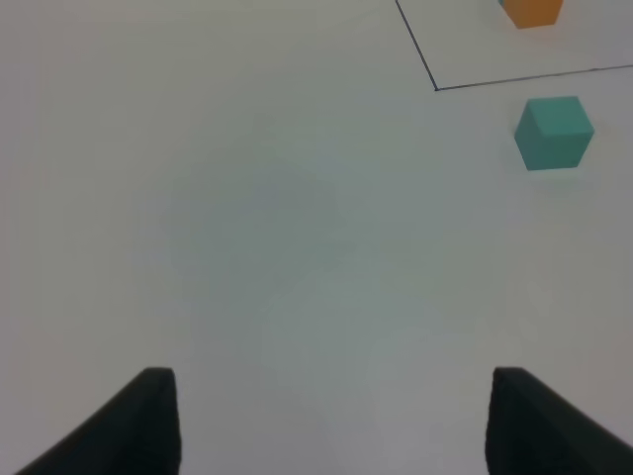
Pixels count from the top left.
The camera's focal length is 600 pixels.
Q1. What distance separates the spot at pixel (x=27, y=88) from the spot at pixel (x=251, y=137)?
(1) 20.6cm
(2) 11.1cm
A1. 1

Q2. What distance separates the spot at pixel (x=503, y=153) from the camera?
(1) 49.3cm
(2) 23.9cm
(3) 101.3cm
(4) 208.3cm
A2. 1

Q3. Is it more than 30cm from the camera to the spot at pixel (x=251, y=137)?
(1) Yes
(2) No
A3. 1

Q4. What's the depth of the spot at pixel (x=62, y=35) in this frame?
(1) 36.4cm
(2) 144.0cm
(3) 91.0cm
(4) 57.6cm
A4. 4

